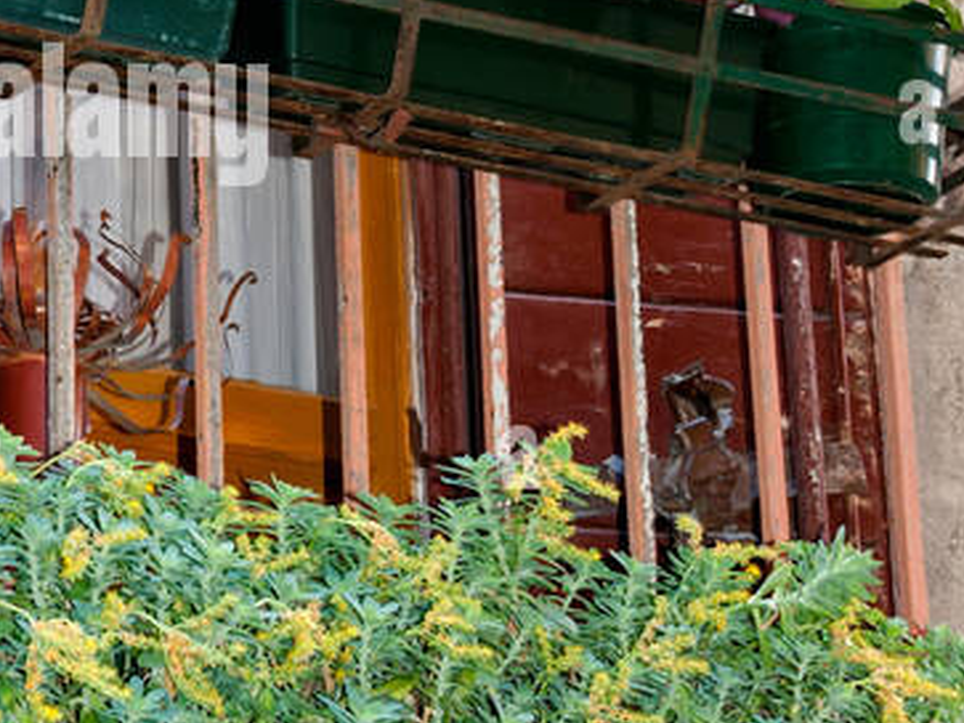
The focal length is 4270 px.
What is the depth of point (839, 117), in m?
5.625
